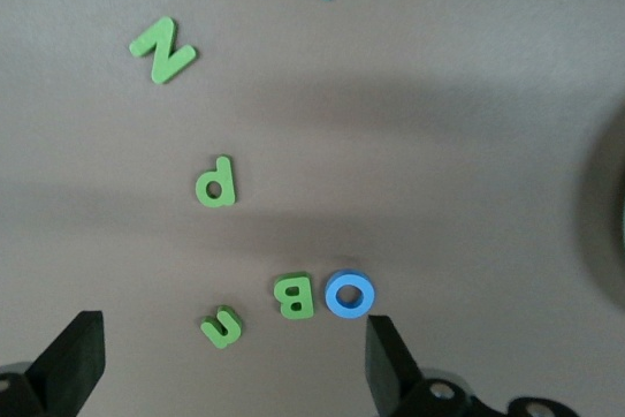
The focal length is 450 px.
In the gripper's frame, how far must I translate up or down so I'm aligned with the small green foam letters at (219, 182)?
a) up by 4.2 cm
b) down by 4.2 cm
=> a)
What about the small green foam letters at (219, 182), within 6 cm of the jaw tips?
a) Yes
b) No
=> b)
